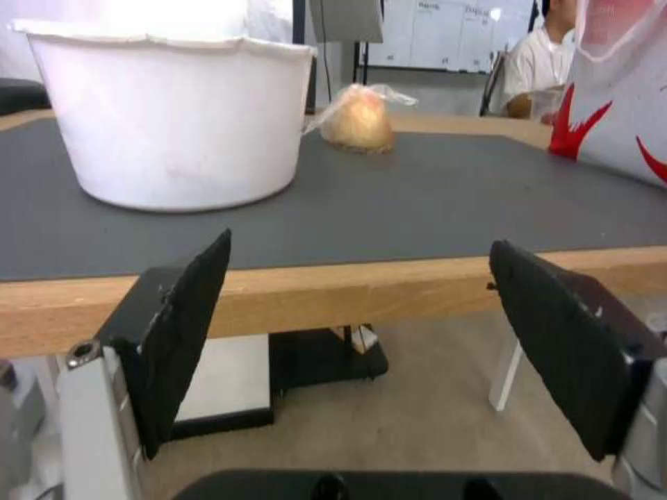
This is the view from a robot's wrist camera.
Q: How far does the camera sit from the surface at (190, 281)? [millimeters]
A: ~96 mm.
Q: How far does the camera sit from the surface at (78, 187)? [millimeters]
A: ~298 mm.
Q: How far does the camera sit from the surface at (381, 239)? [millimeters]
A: ~265 mm.
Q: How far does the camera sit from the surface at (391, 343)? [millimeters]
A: ~1476 mm.
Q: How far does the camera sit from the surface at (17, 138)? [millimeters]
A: ~394 mm.
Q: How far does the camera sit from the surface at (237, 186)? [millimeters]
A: ~278 mm.
